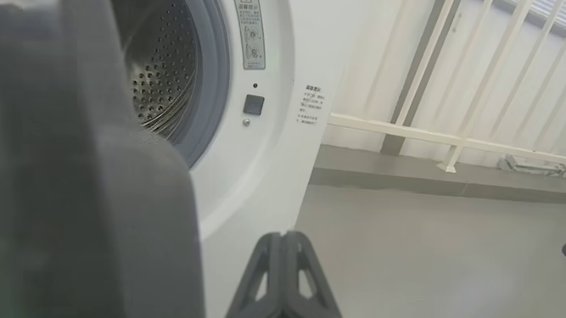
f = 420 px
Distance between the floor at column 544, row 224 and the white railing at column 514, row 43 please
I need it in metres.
0.71
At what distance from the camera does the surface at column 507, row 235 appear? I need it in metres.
1.45
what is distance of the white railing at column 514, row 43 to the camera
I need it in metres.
1.54
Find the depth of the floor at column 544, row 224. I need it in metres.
1.62
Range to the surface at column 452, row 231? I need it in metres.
1.37
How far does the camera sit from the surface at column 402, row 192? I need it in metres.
1.57
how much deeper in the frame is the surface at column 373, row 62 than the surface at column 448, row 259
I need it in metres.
0.30
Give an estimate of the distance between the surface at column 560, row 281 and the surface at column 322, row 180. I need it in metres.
0.79
